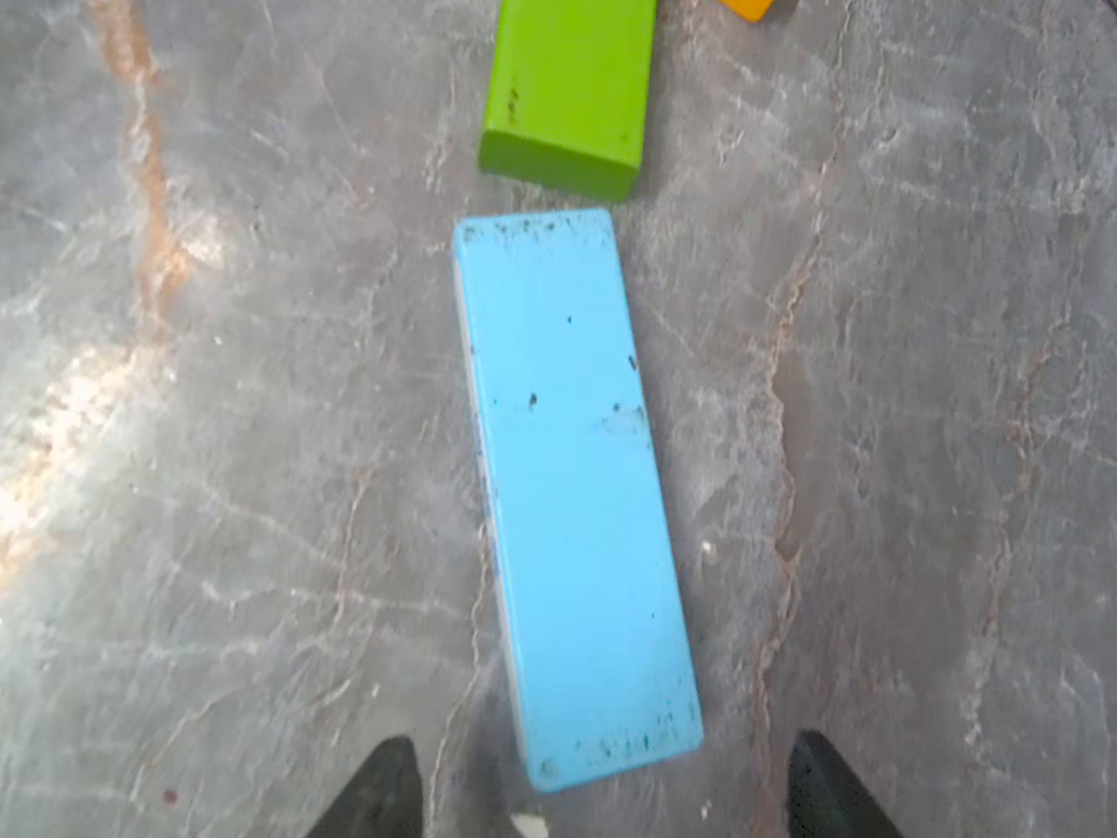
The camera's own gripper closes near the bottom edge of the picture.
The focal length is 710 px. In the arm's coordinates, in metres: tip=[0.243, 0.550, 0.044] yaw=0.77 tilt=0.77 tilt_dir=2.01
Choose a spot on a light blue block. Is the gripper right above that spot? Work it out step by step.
Light blue block: at (605, 696)
Going straight down, the gripper lands at: (580, 767)
Gap right in the picture ≈ 0.003 m
Gap up in the picture ≈ 0.009 m
Picture right, in the arm's axes = (cos(yaw), sin(yaw)) = (cos(0.77), sin(0.77)) = (0.718, 0.696)
Picture up, in the arm's axes = (-sin(yaw), cos(yaw)) = (-0.696, 0.718)
Move = gap right × picture right + gap up × picture up = 0.003 × (0.718, 0.696) + 0.009 × (-0.696, 0.718) = (-0.004, 0.009) m
Goal = tip + move = (0.243, 0.550) + (-0.004, 0.009) = (0.239, 0.559) m
Distance to move = √((-0.004)² + 0.009²) = 0.010 m
Lined up (within 0.02 m)? 0.010 < 0.02, so yes
